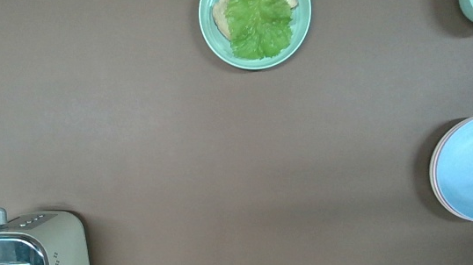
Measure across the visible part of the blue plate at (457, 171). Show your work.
Real span ≈ 15.1 cm
Opposite edges: (451, 129), (451, 211)
Span in the image = 211 - 129 = 82 px
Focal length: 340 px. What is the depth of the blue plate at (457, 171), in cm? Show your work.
Depth = focal length × real span / span in the image = 340 × 15.1 / 82 = 62.6 cm
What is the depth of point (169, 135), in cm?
64.9
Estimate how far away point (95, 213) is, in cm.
67.4
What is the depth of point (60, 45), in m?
0.633
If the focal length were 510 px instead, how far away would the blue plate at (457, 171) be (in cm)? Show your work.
Depth = focal length × real span / span in the image = 510 × 15.1 / 82 = 93.9 cm
